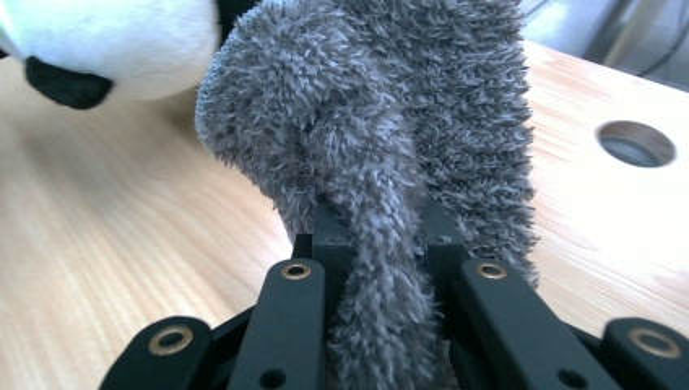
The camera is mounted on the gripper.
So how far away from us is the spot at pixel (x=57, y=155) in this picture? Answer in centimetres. 28.9cm
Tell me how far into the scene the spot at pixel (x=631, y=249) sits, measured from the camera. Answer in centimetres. 20.3cm
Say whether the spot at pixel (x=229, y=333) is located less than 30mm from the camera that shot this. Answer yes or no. No
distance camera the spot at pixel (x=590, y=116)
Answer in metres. 0.274m
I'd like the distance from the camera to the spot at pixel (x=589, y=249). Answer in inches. 8.1in
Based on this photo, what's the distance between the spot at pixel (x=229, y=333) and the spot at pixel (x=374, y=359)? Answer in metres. 0.028m
